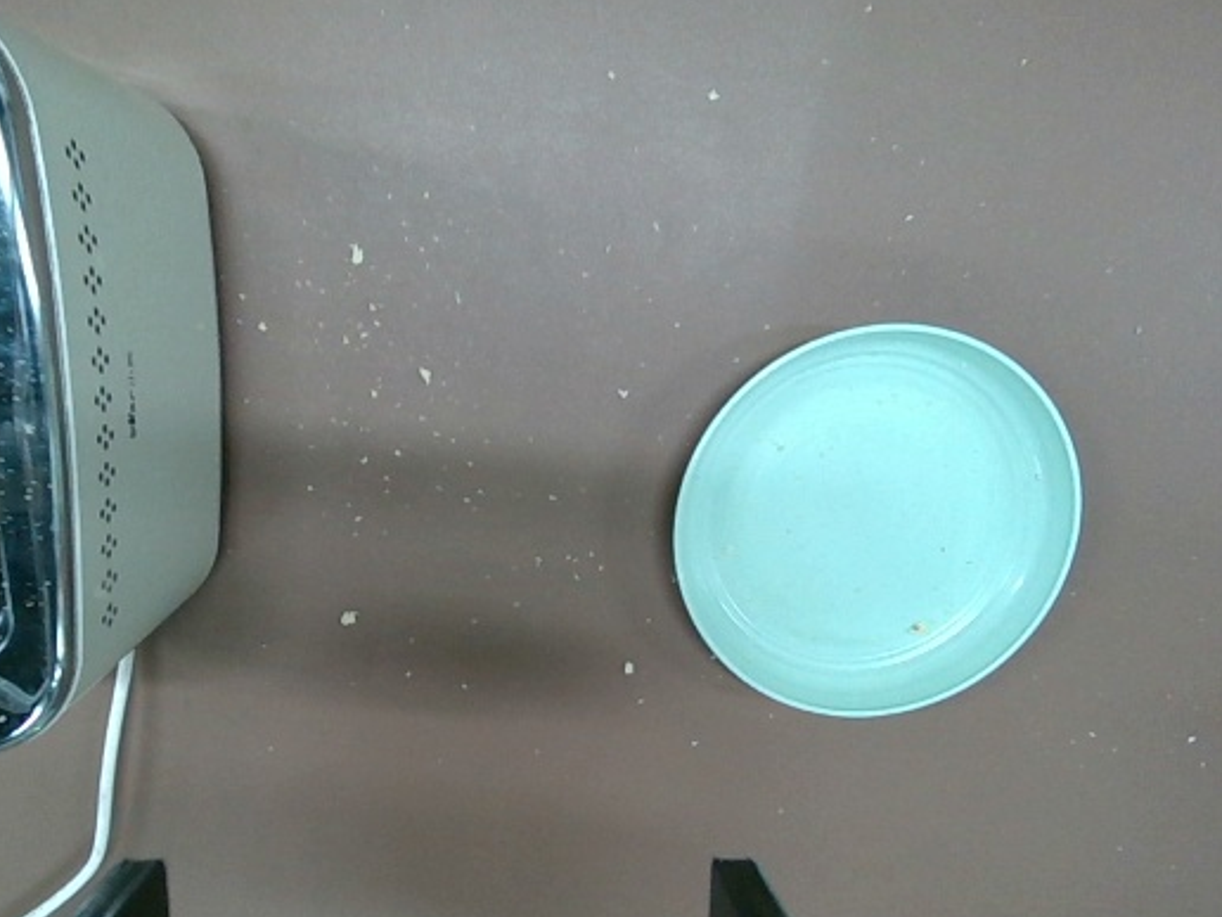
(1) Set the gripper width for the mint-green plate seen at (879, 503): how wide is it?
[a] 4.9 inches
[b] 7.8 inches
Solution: [b] 7.8 inches
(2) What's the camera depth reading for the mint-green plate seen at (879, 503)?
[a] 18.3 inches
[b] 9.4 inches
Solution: [a] 18.3 inches
